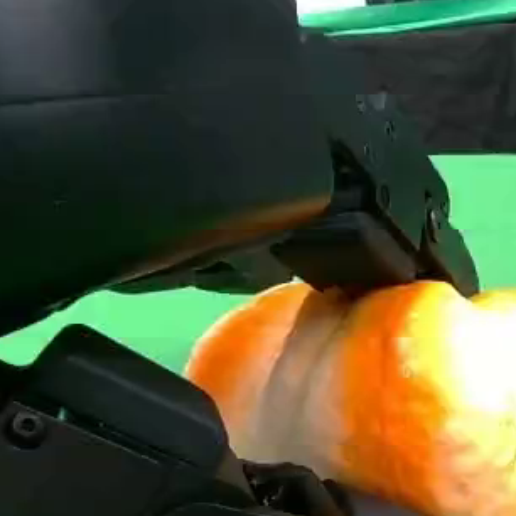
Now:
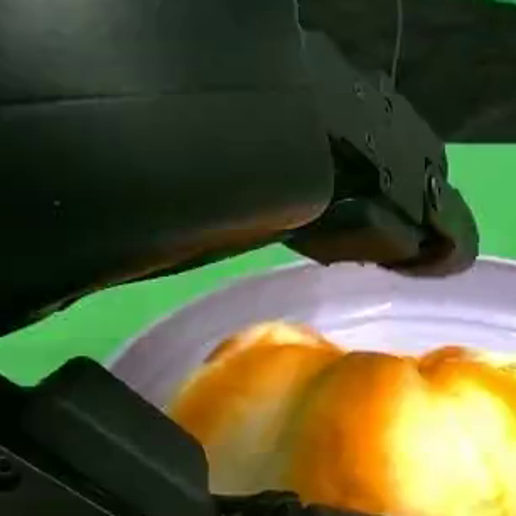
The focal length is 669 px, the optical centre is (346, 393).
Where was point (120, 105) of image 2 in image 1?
on the gripper
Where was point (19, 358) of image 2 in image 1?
out of view
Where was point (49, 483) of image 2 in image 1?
on the gripper
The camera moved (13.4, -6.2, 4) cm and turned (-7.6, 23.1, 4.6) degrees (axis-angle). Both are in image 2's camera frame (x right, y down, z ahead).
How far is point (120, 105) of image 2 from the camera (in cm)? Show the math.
In image 1: it moves with the camera, so can't triangulate
Depth by eye ≈ 6.3 cm
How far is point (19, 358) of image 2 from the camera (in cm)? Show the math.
In image 1: out of view, so can't triangulate
Depth by eye ≈ 22.2 cm
